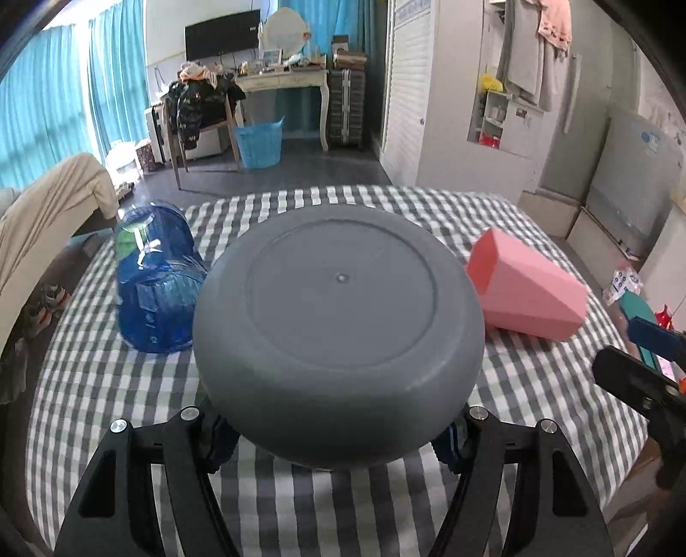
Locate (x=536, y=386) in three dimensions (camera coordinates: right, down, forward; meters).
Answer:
(0.140, 0.064, 0.134)

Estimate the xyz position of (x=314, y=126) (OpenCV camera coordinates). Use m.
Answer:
(-0.170, -1.548, 2.082)

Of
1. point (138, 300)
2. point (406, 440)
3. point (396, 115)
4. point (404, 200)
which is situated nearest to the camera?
point (406, 440)

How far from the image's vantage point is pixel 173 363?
0.15m

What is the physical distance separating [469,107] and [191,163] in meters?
2.18

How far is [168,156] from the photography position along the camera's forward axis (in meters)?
1.88

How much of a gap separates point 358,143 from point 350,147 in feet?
0.38

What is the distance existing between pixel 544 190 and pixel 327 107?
162.9cm

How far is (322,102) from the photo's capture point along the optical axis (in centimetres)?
163.8

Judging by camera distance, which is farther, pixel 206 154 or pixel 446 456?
pixel 206 154

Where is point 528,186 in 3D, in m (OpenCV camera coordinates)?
(1.019, -0.559, 1.012)

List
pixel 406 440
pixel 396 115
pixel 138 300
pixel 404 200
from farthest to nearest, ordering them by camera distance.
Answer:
1. pixel 396 115
2. pixel 404 200
3. pixel 138 300
4. pixel 406 440

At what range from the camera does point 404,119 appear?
1121 mm

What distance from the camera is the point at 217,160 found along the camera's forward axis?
1874mm

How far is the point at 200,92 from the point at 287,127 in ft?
4.02

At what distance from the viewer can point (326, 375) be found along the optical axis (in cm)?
5.0

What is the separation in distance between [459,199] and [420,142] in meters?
0.83

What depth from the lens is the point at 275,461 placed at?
11.2cm

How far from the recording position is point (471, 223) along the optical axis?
264 millimetres

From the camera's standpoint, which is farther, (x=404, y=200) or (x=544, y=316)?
(x=404, y=200)

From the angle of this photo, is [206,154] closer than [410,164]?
No

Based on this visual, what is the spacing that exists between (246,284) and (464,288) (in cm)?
5.6

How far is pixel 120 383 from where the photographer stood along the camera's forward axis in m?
0.13
